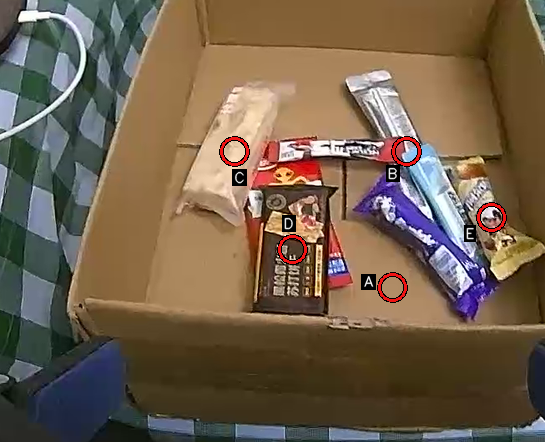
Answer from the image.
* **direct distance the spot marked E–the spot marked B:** 9.2 centimeters.
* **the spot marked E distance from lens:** 40.0 centimeters.
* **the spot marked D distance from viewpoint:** 40.1 centimeters.
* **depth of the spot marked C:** 44.7 centimeters.
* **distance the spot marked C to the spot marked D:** 9.2 centimeters.
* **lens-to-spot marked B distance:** 46.0 centimeters.
